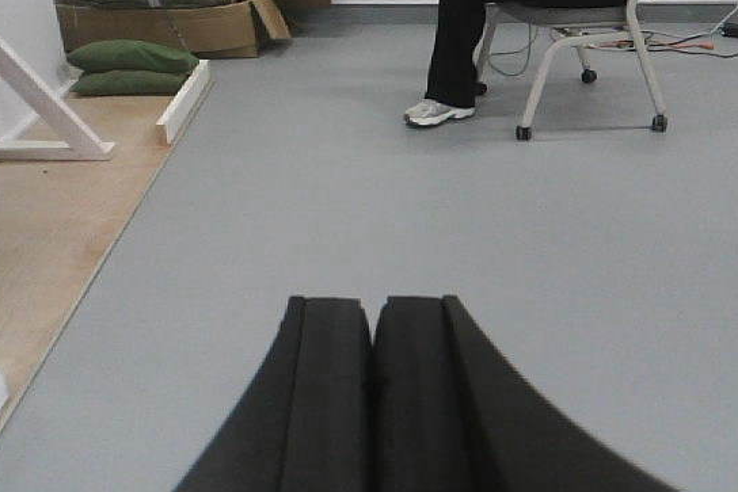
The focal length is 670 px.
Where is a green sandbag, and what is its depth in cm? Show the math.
Pixel: (121, 53)
Endpoints: (68, 54), (196, 57)
Span in the image = √((196 − 68)² + (57 − 54)²) = 128 px
Actual span ≈ 47.3 cm
Distance = focal length × actual span / span in the image = 670 × 47.3 / 128 = 247.6 cm
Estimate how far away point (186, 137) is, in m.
2.329
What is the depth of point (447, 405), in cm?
10.4
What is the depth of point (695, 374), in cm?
134.3
